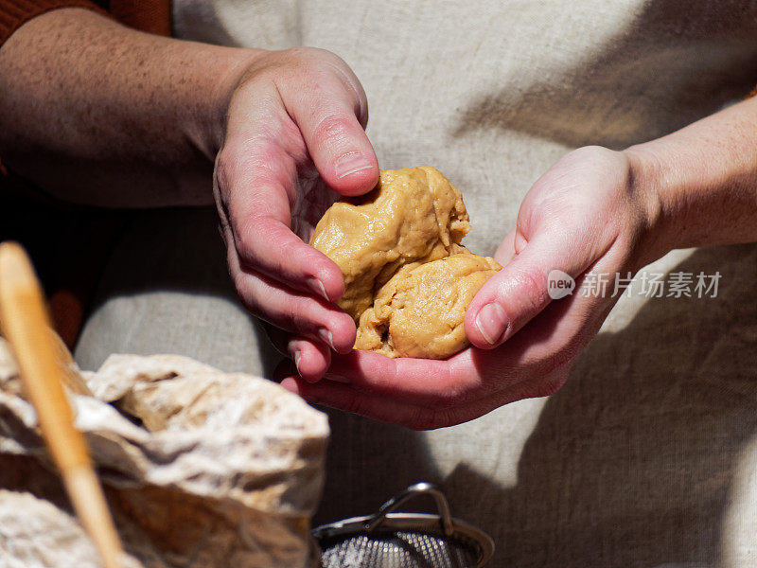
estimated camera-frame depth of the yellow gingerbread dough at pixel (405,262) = 18.7in
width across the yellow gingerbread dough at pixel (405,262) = 3.7in
